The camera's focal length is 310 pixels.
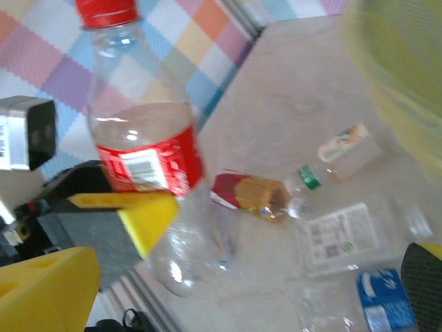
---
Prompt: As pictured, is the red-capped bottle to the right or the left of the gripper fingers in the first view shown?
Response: Left.

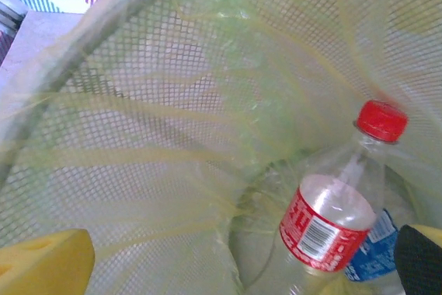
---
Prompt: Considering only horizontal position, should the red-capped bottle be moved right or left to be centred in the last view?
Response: Left.

